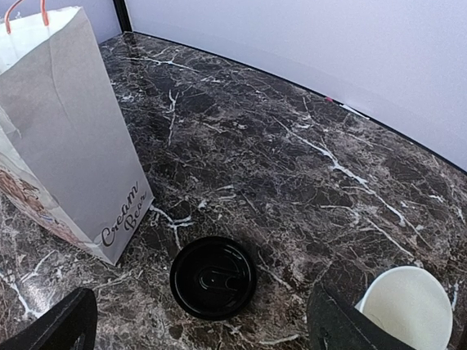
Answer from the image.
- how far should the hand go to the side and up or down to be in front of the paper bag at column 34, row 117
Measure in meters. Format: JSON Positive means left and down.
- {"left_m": 0.120, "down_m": -0.041}
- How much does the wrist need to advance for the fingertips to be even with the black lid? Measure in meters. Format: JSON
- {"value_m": 0.145}
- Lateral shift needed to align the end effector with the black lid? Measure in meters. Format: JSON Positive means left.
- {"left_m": -0.012}
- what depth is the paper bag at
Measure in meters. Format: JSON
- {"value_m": 0.175}
